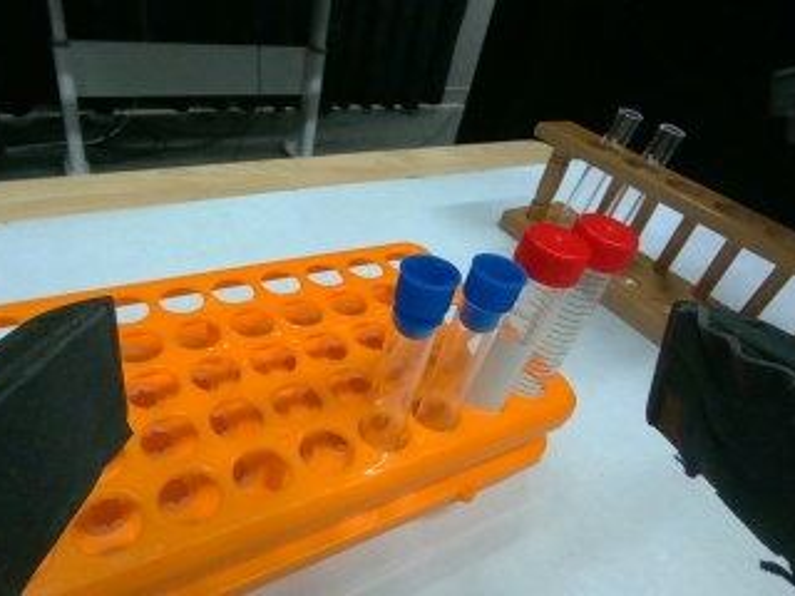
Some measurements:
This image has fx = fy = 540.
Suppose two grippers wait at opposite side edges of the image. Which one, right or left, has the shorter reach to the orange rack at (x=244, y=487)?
left
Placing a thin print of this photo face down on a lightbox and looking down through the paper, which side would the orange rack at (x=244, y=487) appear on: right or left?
right
